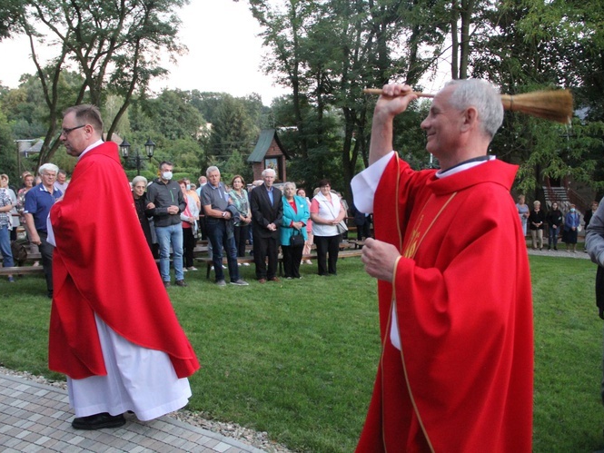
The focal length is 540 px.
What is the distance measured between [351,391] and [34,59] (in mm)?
22928

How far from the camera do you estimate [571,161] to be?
19538 millimetres

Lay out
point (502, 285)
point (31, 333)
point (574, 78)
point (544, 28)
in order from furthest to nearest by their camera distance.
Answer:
point (574, 78), point (544, 28), point (31, 333), point (502, 285)

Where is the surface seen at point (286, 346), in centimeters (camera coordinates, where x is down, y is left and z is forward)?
(131, 17, 594)

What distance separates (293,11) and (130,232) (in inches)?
1067

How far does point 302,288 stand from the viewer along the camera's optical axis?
9.47 meters

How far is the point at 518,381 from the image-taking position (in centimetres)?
217

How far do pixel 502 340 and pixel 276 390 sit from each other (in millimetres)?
3056

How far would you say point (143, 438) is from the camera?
3.86m

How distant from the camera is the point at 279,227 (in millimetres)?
10430

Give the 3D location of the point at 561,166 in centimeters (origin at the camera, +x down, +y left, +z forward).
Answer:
(-187, -809, 1711)

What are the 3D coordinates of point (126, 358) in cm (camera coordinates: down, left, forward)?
(95, 126, 388)

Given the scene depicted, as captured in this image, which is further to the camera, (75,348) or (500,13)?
(500,13)

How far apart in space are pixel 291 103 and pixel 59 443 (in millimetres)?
29135

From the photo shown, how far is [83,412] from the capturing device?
389cm

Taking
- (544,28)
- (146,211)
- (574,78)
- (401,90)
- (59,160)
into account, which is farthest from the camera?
(59,160)

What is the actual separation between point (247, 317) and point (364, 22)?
20.5 meters

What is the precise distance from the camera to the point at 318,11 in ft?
90.9

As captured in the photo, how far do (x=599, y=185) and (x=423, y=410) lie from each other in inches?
759

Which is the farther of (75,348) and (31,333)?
(31,333)

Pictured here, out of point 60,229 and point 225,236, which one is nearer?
point 60,229

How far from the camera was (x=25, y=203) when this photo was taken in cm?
823

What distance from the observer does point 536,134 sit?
16506mm
